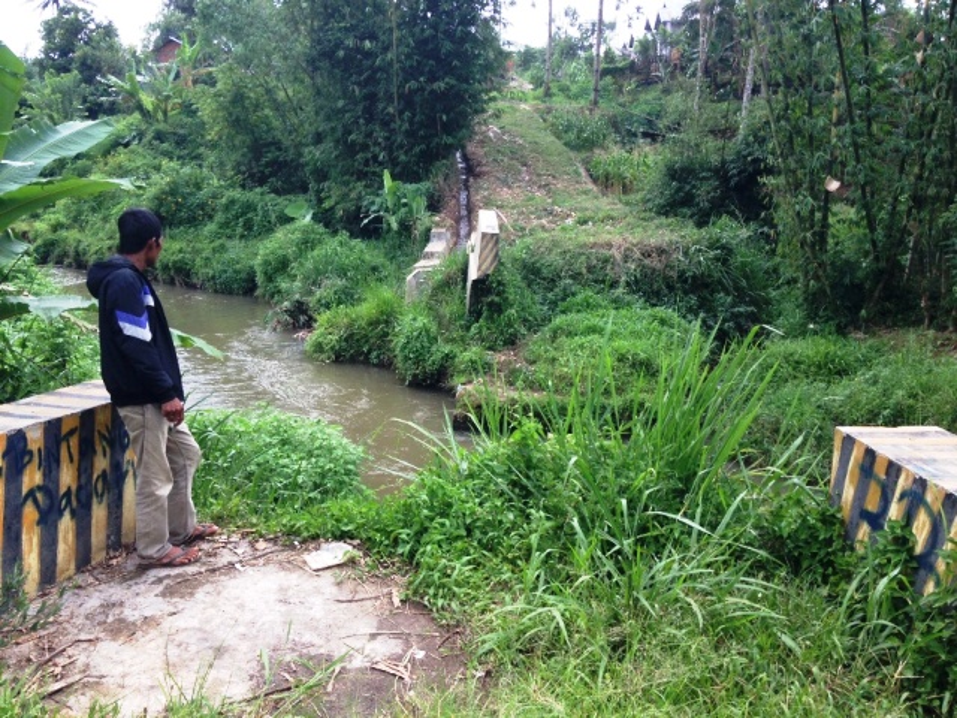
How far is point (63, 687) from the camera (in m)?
2.869
